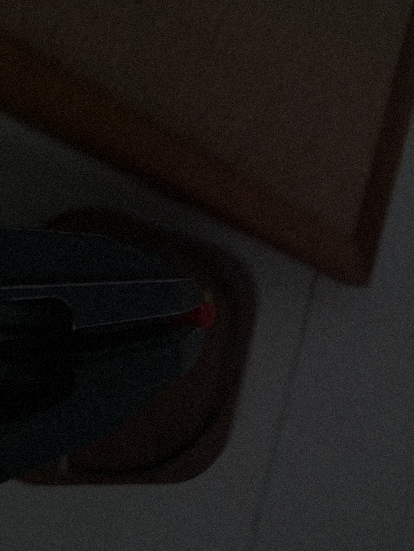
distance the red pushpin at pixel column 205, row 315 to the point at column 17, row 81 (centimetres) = 8.8
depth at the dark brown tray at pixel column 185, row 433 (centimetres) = 16.0
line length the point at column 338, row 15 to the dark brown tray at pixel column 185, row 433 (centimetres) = 20.3
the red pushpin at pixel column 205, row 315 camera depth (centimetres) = 9.3
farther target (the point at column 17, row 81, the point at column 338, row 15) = point at column 338, row 15
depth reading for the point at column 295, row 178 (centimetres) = 18.2
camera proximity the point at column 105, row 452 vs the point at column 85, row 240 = point at column 85, row 240
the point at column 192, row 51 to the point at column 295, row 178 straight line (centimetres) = 6.9
